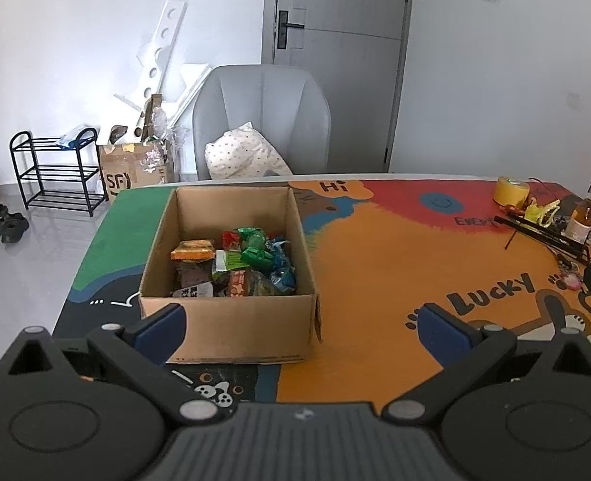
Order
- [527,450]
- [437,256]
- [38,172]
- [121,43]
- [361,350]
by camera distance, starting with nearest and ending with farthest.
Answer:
[527,450]
[361,350]
[437,256]
[121,43]
[38,172]

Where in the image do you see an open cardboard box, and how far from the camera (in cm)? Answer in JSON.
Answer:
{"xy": [231, 322], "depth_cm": 29.9}

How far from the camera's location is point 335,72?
1.963 m

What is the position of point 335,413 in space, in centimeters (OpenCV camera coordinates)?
(0.7, 3.2, 6.0)

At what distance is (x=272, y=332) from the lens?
1.024ft

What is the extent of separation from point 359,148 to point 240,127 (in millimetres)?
1295

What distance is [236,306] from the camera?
0.948 feet

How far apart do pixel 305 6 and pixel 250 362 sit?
1.999m

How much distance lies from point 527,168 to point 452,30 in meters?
0.832

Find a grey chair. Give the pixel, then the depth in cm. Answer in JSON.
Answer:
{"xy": [262, 122], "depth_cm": 121.0}

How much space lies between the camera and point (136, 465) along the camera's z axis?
4.4 cm

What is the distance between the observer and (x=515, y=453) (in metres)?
0.043

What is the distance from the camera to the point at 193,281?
0.403 metres

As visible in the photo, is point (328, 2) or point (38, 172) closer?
point (328, 2)

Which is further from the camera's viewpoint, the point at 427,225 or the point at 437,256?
the point at 427,225

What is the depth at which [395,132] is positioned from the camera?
218.8 centimetres

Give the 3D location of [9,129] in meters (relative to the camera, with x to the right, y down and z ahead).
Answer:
(-1.993, -0.731, 1.768)

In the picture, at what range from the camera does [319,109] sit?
1145 mm

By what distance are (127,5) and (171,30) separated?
34.0 centimetres

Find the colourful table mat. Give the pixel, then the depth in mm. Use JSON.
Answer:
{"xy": [393, 265], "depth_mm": 502}
